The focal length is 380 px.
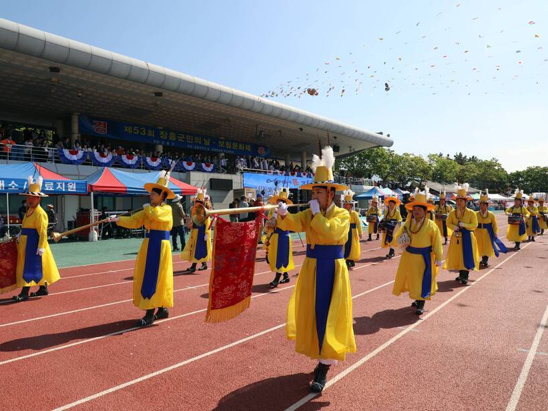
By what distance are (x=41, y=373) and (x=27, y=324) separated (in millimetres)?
2038

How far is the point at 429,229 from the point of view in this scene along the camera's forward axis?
252 inches

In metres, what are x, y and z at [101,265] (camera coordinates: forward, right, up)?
(11.06, -4.99, -1.75)

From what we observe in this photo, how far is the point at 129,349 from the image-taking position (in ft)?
15.4

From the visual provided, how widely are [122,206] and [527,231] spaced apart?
22.8 meters

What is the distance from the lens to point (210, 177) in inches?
1013

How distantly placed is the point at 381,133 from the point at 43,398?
42.2 metres

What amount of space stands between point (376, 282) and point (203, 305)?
4.21 metres

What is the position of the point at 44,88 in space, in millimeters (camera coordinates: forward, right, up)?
(20184, -12184, 6217)

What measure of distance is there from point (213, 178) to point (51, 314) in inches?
786

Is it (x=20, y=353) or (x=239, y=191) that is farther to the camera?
(x=239, y=191)

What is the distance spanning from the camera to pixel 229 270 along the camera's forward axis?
13.1ft

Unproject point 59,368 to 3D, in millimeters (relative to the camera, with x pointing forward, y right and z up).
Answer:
(4126, -2329, -1768)

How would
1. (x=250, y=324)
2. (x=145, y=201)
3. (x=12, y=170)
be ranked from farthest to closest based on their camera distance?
(x=145, y=201) > (x=12, y=170) > (x=250, y=324)

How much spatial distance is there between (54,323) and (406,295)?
6191 mm

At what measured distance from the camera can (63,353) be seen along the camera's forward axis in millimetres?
4548

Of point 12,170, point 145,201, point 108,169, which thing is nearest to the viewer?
point 12,170

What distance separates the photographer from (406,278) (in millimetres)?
6472

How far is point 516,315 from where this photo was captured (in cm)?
619

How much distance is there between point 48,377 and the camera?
3900 millimetres

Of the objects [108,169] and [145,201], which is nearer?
[108,169]

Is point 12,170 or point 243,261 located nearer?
point 243,261

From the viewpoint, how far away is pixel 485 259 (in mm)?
11067
